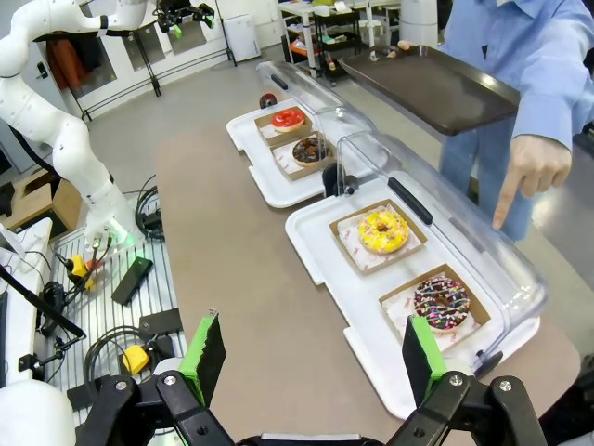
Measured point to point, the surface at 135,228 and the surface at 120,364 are 44.8cm apart.
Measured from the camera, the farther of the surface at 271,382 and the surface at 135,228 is the surface at 135,228.
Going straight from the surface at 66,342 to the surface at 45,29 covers 79.8cm.
